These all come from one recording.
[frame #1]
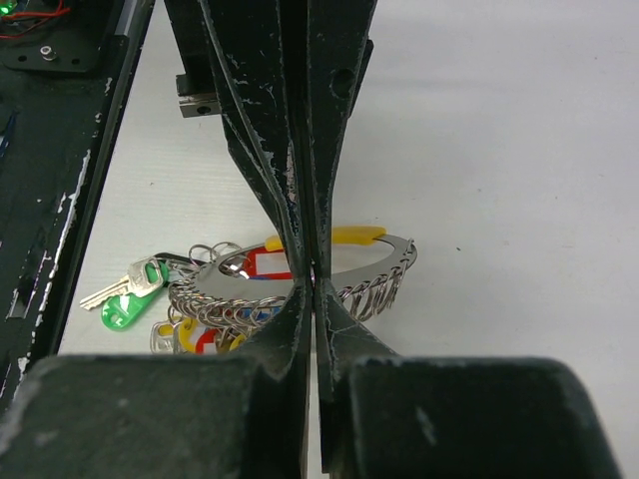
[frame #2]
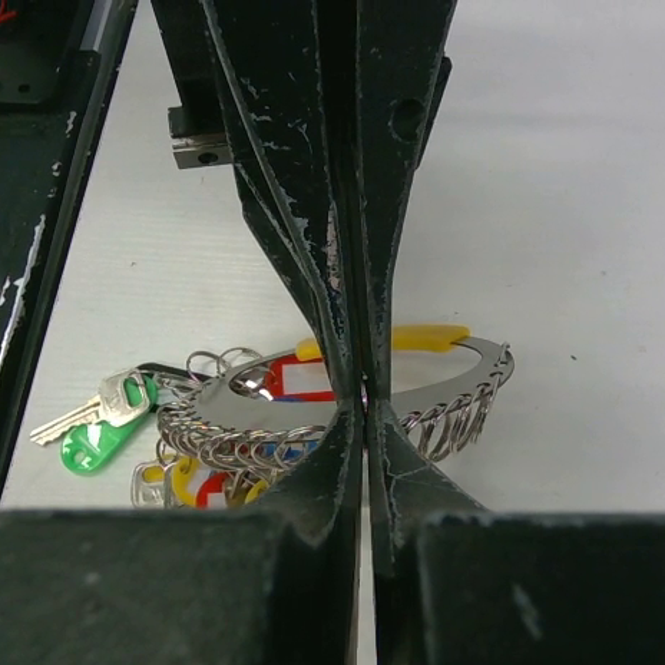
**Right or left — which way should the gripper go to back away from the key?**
right

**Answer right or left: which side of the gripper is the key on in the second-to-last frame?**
left

